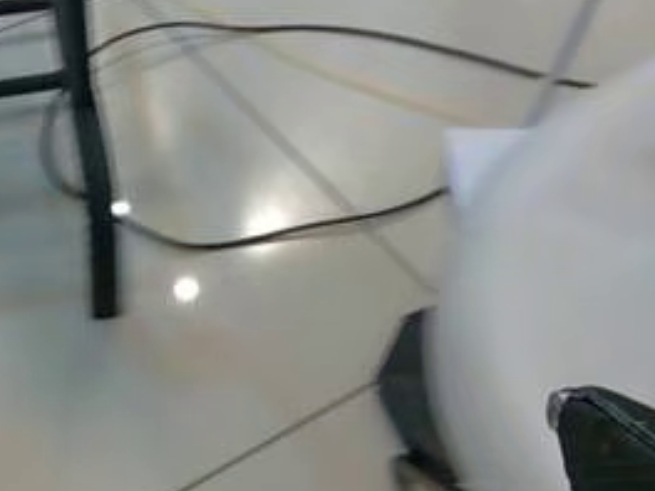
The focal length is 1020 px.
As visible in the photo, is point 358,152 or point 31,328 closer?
point 31,328

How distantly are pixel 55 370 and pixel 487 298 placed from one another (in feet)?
1.566

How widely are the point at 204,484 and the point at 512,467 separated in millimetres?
427

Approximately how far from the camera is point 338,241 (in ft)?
2.931

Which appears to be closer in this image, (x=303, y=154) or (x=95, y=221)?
(x=95, y=221)

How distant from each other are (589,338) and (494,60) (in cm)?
73.6

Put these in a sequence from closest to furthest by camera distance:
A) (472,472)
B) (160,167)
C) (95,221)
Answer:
1. (472,472)
2. (95,221)
3. (160,167)

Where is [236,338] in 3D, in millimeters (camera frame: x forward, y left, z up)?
(819, 75, -75)

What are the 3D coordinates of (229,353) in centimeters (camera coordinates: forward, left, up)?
(80.8, 8.0, -8.6)

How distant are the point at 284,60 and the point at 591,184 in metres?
0.660

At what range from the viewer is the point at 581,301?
1.249 ft

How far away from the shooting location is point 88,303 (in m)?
0.815

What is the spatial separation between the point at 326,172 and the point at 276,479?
313 mm

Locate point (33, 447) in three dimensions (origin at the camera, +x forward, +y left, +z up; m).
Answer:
(0.727, 0.219, -0.150)

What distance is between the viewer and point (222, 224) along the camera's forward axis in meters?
0.887

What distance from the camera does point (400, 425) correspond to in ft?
2.592

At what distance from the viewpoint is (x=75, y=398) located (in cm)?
76.0

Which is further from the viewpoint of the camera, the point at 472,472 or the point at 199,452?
the point at 199,452

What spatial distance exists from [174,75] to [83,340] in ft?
1.053

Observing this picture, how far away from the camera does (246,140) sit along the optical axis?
0.956m

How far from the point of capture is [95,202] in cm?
74.2

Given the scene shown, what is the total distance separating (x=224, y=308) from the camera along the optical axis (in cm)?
83.4

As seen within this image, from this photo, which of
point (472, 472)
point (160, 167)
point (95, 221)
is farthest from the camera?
point (160, 167)
